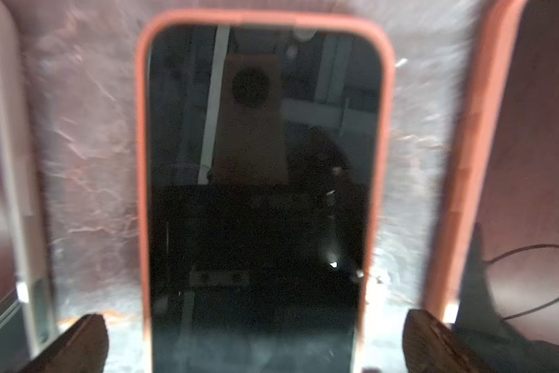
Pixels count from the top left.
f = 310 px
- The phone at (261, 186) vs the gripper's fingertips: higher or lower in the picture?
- In the picture, the phone at (261, 186) appears higher than the gripper's fingertips.
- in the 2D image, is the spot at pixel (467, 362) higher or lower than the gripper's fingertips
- The spot at pixel (467, 362) is lower in the 2D image.
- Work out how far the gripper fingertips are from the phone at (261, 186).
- Close to 1.6 in.
